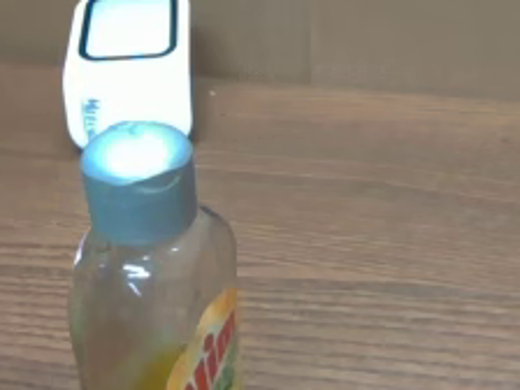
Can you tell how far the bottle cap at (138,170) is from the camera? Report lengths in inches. It's about 8.0 inches away.
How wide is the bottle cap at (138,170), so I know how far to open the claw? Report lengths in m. Best guess: 0.030 meters.
